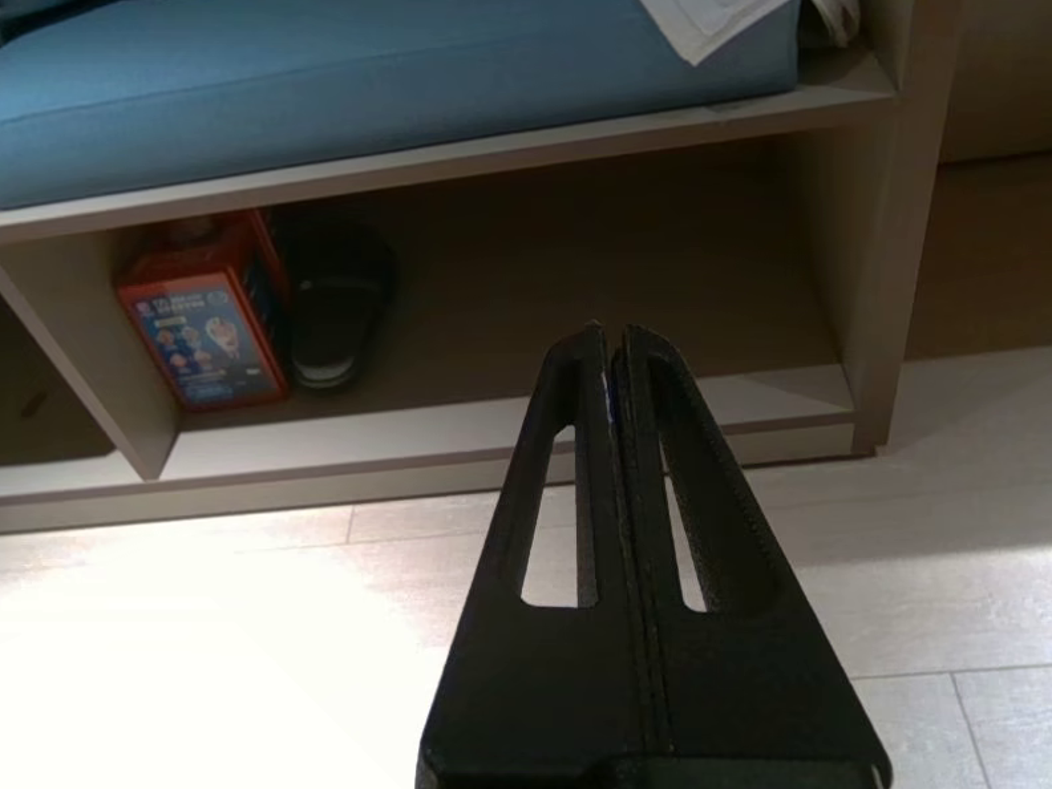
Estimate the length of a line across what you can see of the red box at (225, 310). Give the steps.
Physical size ≈ 16.9 cm
Edge pixels: (134, 324), (286, 301)
Size in pixels = √((286 − 134)² + (324 − 301)²) = 154 px
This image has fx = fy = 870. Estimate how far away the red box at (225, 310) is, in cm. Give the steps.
Distance from the camera = focal length × physical size / size in pixels = 870 × 16.9 / 154 = 95.5 cm
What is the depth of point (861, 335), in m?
0.843
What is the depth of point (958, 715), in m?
0.739
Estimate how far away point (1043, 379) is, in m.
0.967
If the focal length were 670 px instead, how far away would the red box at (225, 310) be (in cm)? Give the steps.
Distance from the camera = focal length × physical size / size in pixels = 670 × 16.9 / 154 = 73.5 cm
